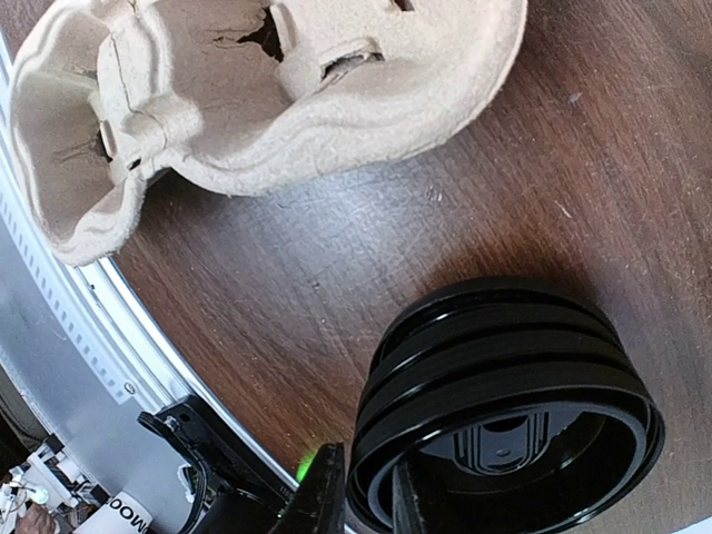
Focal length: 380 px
Operator: Depth estimate for the spot at pixel (205, 269), please. Round it. Reply in plain English.
Robot: Around 16 centimetres.
Operator: Estimate the distance between the camera and the spot at pixel (304, 15). Round it. Reply in plain English.
Robot: Around 11 centimetres.
Operator: How far is the spot at pixel (365, 219) from where the picture was taken? Round it. Reply in plain English.
Robot: Depth: 13 centimetres.
Operator: depth of the spot at pixel (496, 218)
Round it. Reply in plain English.
Robot: I'd estimate 12 centimetres.
Operator: What is the true 3D distance from the spot at pixel (304, 15) to the spot at pixel (515, 473)? Round it. Reply in plain English.
Robot: Somewhere around 17 centimetres.
